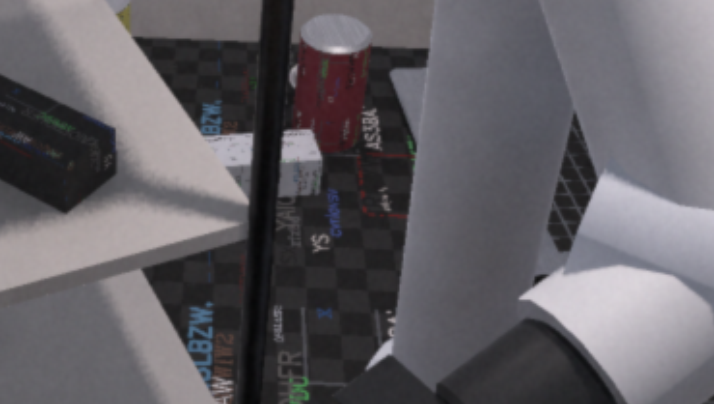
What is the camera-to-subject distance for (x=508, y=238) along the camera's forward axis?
0.563 meters

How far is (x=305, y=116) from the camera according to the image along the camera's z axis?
110.6 cm

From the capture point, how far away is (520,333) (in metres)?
0.438

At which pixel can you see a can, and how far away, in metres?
(332, 80), 1.070 metres

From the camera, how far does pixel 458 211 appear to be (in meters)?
0.552

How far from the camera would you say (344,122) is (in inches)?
43.52

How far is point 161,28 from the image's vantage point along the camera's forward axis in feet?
5.172

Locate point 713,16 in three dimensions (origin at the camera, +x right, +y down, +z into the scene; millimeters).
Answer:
(120, -64, 415)

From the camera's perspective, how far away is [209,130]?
1.138 meters

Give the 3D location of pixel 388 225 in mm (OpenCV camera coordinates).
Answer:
(27, 20, 1060)

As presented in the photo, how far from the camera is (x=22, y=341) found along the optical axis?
34.87 inches
